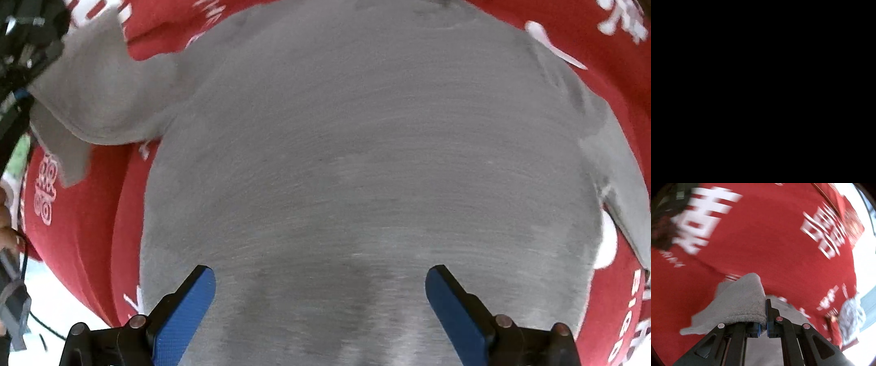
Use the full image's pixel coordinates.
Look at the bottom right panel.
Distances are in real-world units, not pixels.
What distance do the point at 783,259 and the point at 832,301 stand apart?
20.24 inches

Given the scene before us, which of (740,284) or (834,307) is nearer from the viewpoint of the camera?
(740,284)

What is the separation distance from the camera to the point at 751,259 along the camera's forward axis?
24.6cm

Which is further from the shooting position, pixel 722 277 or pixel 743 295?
pixel 722 277

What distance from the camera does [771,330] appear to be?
0.217 feet

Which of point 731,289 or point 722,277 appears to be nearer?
point 731,289

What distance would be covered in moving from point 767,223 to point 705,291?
0.920 feet

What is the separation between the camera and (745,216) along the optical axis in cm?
18.8

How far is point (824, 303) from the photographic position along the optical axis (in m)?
0.436

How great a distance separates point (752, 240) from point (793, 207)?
0.536 feet

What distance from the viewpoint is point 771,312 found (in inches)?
3.51

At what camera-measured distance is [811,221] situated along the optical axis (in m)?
0.203

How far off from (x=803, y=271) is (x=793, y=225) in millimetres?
158

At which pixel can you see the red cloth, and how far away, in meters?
(763, 239), 0.227 meters

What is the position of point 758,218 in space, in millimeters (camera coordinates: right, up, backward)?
(-13, 164, -196)

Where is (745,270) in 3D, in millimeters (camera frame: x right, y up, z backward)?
(-57, 25, -261)

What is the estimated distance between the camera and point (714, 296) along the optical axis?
0.803 feet

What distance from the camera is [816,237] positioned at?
0.231m
